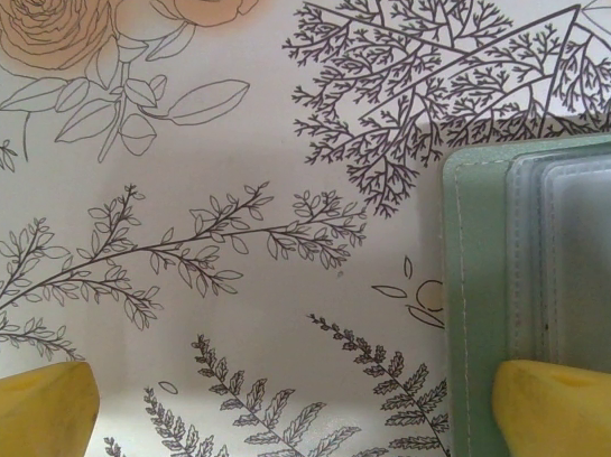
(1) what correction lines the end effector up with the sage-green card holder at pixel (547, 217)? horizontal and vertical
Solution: right by 0.049 m, up by 0.033 m
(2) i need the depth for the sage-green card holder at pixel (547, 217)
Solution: 0.090 m
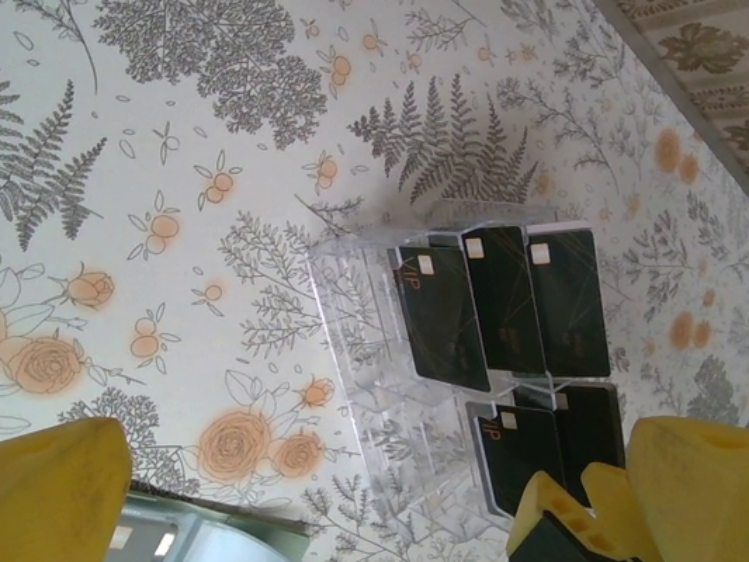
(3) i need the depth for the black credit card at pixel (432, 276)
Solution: 0.304 m
